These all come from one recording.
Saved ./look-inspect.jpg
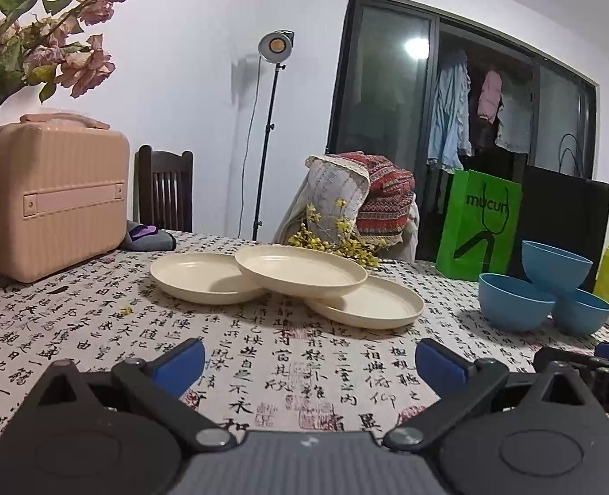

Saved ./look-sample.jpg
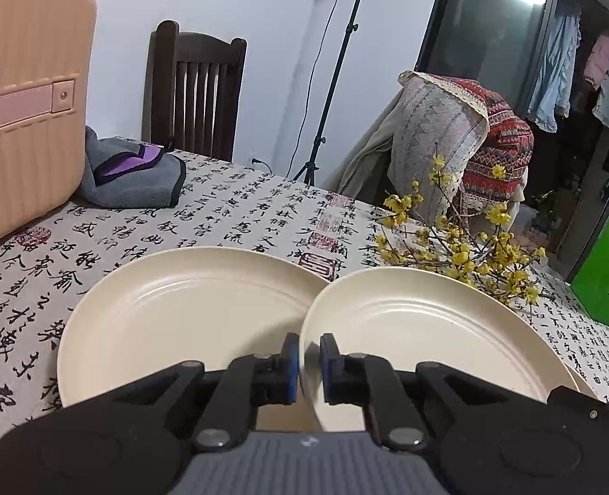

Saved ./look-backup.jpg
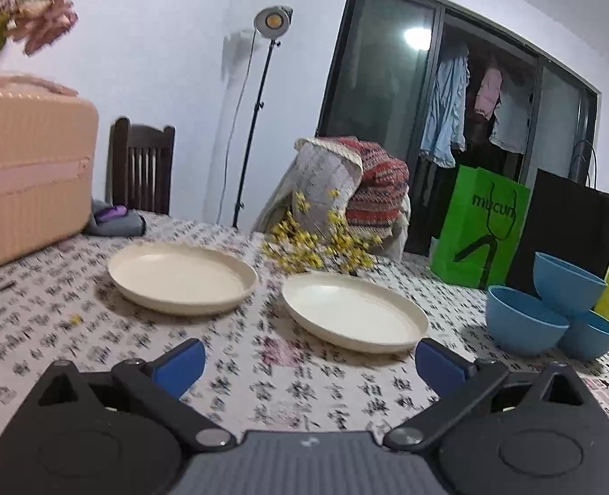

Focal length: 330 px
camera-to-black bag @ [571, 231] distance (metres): 0.61
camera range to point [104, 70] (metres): 0.66
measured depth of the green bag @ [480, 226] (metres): 0.68
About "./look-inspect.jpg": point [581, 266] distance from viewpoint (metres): 0.42
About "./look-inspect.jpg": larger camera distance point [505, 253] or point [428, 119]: point [428, 119]
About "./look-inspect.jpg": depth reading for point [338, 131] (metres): 2.16
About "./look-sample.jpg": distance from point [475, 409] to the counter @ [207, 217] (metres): 0.34
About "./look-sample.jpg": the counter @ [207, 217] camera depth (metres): 0.36
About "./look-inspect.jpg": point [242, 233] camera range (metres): 2.09
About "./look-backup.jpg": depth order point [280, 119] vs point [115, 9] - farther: point [280, 119]
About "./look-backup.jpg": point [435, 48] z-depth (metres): 1.92
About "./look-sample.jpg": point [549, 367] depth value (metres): 0.18
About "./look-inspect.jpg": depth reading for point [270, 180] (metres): 2.04
